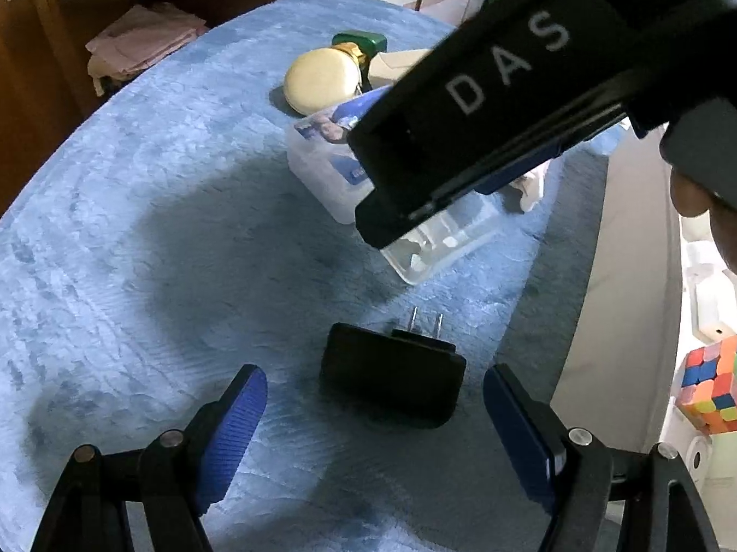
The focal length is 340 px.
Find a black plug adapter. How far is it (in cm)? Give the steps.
Pixel: (405, 372)
Endpoints: (327, 338), (462, 379)
Span in the image = √((462 − 327)² + (379 − 338)²) = 141 px
True span ≈ 5.8 cm
Distance = focal length × true span ÷ span in the image = 340 × 5.8 ÷ 141 = 14.0 cm
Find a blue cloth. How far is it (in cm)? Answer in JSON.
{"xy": [166, 254], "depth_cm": 15.8}
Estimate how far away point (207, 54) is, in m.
0.231
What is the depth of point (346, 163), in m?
0.156
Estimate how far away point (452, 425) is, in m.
0.146
